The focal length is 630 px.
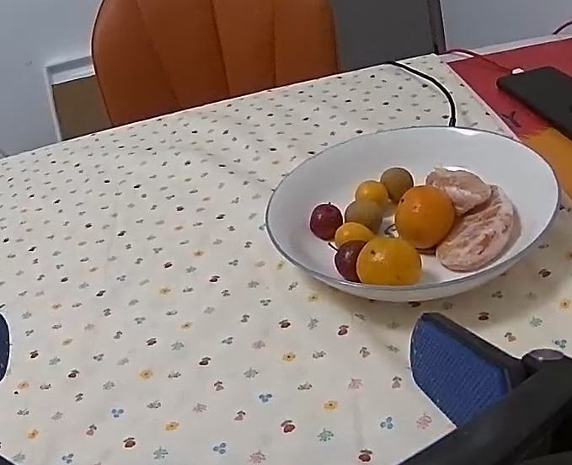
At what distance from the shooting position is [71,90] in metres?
1.938

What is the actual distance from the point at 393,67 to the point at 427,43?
4.973 ft

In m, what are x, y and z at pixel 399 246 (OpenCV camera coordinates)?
(0.068, 0.009, 0.374)

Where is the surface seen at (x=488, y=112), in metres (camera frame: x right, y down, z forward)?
(0.197, -0.111, 0.578)

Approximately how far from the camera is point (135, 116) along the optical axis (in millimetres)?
1173

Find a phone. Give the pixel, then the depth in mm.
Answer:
(564, 105), 554 mm

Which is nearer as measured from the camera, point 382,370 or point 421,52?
point 382,370

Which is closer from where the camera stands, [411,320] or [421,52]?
[411,320]

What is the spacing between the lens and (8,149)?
2.110 metres

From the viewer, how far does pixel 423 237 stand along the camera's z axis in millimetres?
407

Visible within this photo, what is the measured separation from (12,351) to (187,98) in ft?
2.891

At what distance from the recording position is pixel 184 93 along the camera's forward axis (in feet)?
3.988

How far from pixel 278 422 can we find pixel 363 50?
1956 mm

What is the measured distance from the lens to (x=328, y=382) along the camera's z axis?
1.135 feet

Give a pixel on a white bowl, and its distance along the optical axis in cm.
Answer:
(516, 162), 44.2 cm

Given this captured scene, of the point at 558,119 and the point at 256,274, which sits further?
the point at 558,119

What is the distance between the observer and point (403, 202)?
0.416 meters

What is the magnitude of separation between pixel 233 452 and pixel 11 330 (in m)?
0.218

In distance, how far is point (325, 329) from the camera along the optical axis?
378mm
